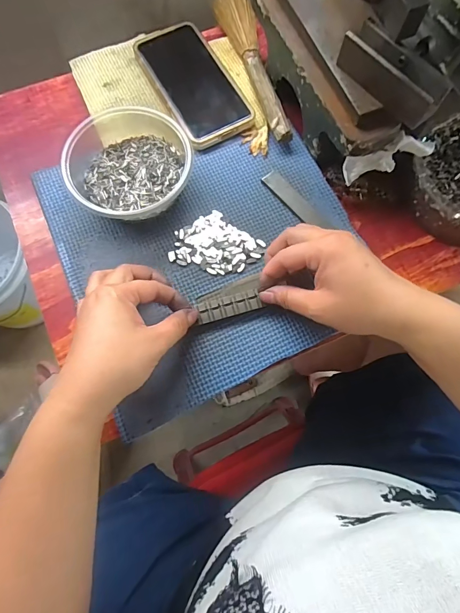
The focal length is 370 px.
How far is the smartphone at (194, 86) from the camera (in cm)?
39.9
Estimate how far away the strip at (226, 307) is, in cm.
33.0
